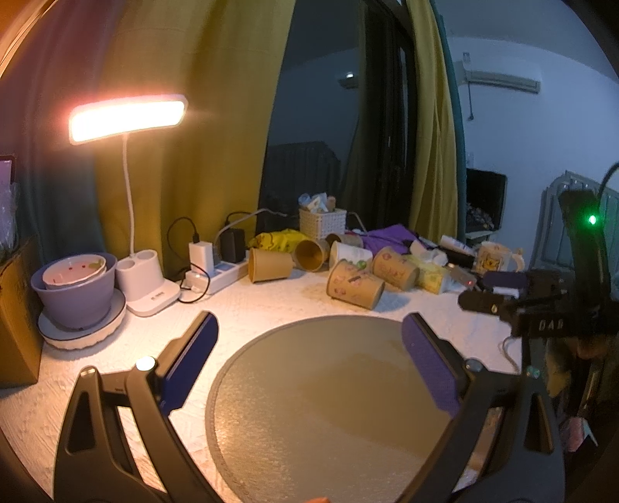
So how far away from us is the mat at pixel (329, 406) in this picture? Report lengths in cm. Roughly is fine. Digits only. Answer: 19
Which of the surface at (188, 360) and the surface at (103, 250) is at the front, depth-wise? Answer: surface at (188, 360)
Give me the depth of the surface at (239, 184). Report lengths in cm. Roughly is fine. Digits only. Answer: 47
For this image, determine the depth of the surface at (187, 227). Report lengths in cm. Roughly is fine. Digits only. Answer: 42
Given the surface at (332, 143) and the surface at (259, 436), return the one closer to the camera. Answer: surface at (259, 436)
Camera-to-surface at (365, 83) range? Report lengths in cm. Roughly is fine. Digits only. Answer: 106
